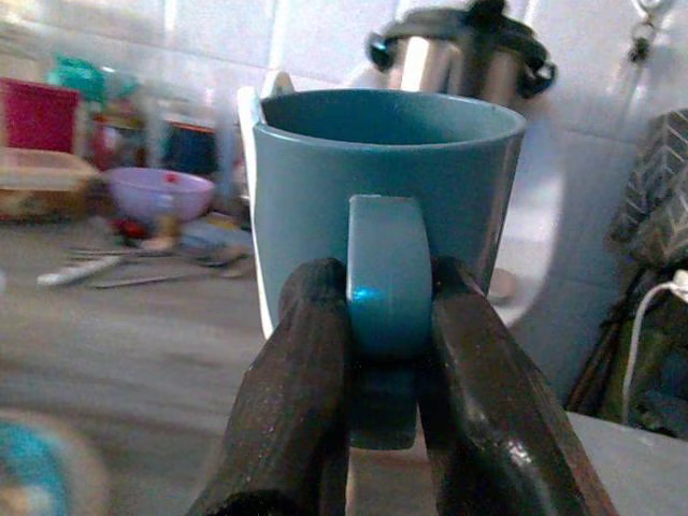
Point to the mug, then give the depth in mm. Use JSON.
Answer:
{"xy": [383, 171], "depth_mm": 89}

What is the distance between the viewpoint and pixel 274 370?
63mm

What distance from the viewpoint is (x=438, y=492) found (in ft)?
0.230

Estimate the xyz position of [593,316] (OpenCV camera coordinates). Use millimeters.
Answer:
(492, 128, 855)

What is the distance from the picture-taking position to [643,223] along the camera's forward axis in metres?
0.716

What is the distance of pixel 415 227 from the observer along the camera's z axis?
0.269 feet

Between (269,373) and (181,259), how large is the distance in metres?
0.463

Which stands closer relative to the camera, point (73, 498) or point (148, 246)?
point (73, 498)

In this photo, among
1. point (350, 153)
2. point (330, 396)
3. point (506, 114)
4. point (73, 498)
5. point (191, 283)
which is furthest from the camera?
point (191, 283)

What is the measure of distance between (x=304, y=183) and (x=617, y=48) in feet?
2.877

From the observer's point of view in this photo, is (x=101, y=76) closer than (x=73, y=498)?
No

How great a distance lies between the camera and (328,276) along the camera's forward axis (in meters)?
0.083

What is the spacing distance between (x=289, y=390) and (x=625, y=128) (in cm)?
90.4

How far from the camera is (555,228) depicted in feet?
1.575

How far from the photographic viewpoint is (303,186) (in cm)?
9.7

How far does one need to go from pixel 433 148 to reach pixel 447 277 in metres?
0.027

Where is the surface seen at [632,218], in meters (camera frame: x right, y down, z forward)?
(0.490, -0.056, 0.737)

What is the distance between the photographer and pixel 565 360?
34.46 inches
